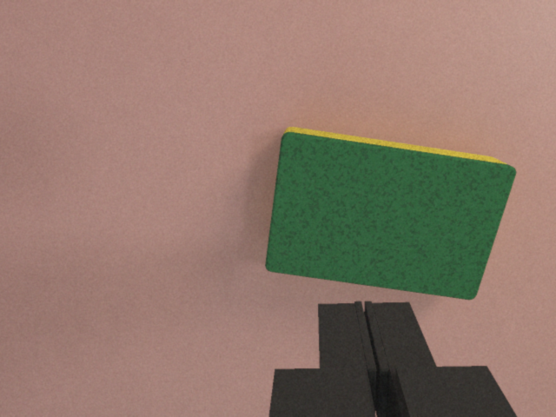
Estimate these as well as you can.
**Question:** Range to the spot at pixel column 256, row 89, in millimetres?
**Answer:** approximately 208 mm

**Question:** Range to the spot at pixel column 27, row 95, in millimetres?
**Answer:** approximately 219 mm

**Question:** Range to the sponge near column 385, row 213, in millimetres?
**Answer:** approximately 196 mm

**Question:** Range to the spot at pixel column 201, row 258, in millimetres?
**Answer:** approximately 242 mm

